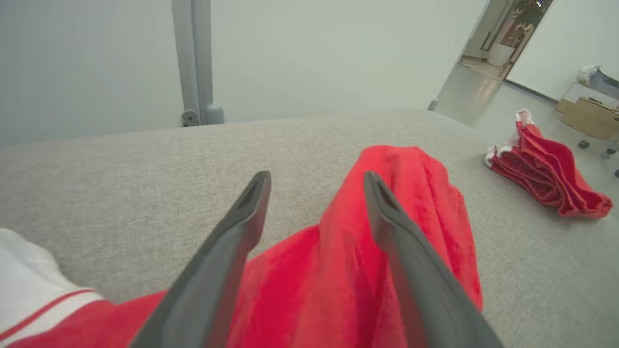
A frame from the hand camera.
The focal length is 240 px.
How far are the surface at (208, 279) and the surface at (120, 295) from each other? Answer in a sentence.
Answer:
Taking depth into account, the surface at (208, 279) and the surface at (120, 295) are 4.2 inches apart.
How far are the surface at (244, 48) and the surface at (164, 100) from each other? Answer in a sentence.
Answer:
Taking depth into account, the surface at (244, 48) and the surface at (164, 100) are 8.4 inches apart.
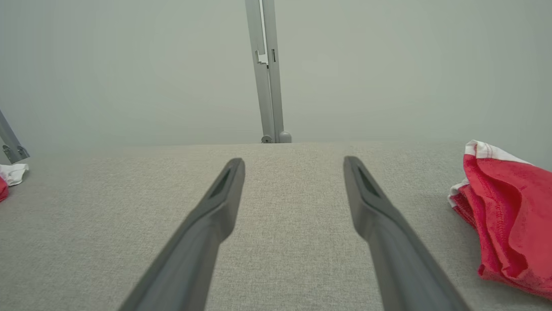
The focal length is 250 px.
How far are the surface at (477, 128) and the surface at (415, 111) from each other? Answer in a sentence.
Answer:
Taking depth into account, the surface at (477, 128) and the surface at (415, 111) are 8.0 inches apart.
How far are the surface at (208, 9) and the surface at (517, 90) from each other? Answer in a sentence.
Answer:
Taking depth into account, the surface at (208, 9) and the surface at (517, 90) are 35.0 inches apart.
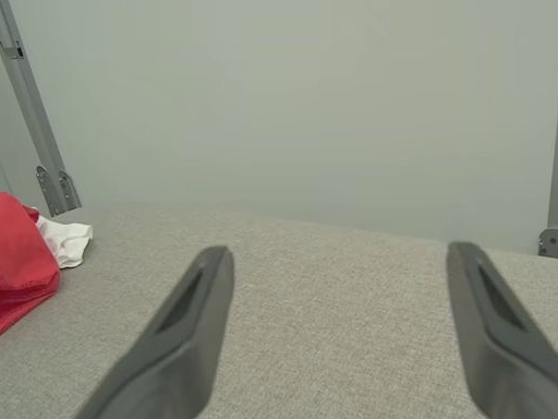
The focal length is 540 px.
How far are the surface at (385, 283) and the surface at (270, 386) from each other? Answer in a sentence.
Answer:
Taking depth into account, the surface at (385, 283) and the surface at (270, 386) are 5.2 inches apart.
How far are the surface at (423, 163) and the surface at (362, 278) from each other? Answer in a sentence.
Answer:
Taking depth into account, the surface at (423, 163) and the surface at (362, 278) are 14.7 inches apart.
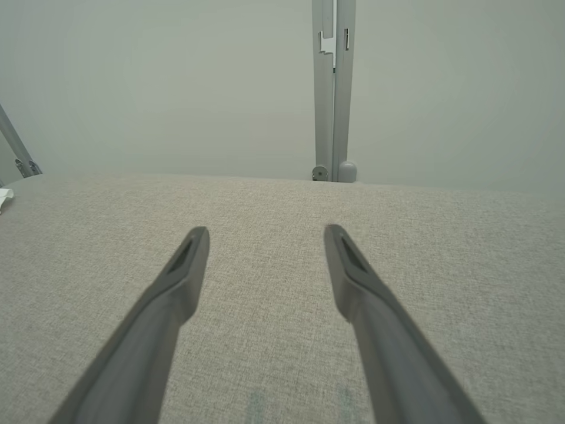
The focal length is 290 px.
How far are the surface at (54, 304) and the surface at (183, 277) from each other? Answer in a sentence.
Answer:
Taking depth into account, the surface at (54, 304) and the surface at (183, 277) are 8.6 inches apart.
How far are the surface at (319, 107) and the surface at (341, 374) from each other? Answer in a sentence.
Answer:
Taking depth into account, the surface at (319, 107) and the surface at (341, 374) are 20.9 inches apart.
